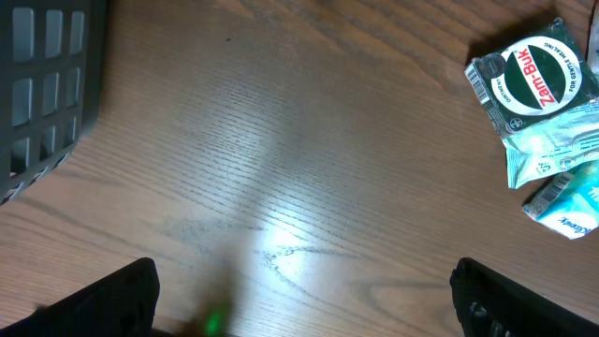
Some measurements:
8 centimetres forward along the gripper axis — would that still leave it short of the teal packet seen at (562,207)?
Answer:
yes
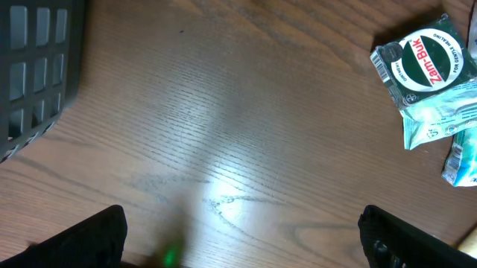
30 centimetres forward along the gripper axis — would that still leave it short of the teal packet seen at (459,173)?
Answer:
no
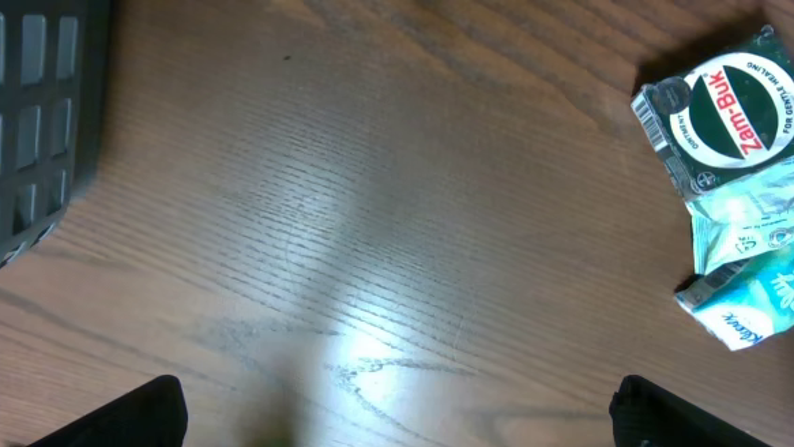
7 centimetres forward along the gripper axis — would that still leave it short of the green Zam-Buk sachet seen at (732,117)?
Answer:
yes
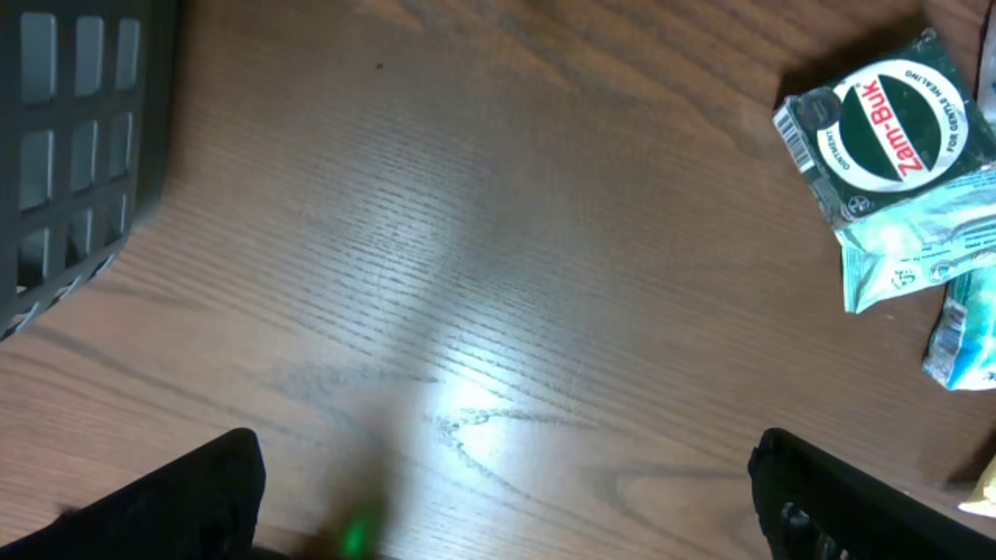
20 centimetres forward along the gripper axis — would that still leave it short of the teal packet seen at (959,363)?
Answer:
no
